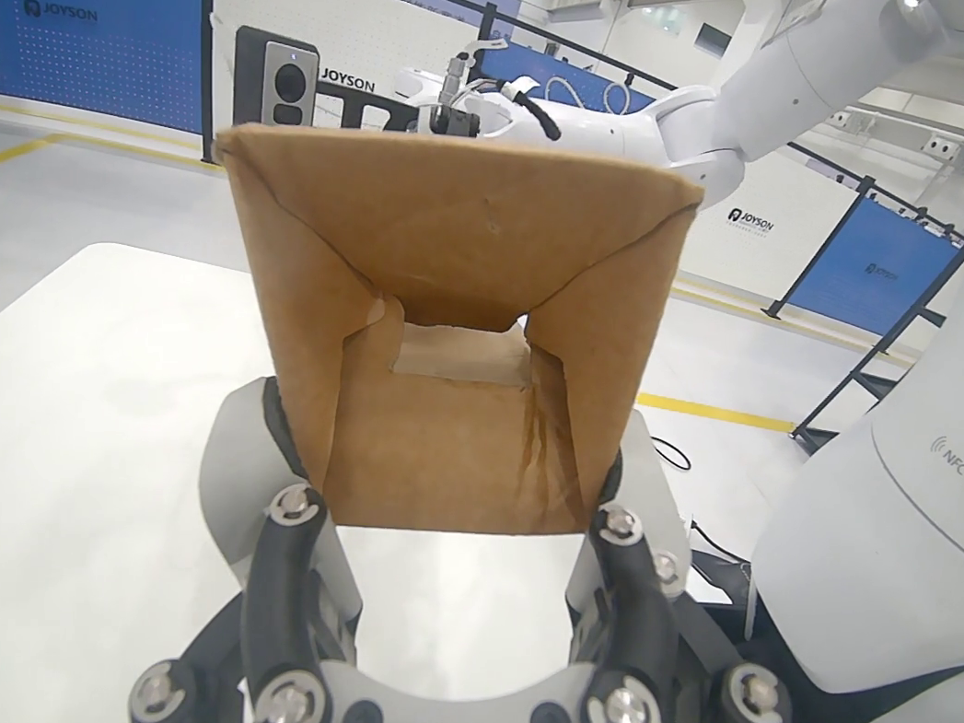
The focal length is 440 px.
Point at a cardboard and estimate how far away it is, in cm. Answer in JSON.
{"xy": [399, 258], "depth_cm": 9.3}
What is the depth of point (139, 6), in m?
2.08
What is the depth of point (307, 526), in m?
0.08
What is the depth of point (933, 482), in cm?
26.5
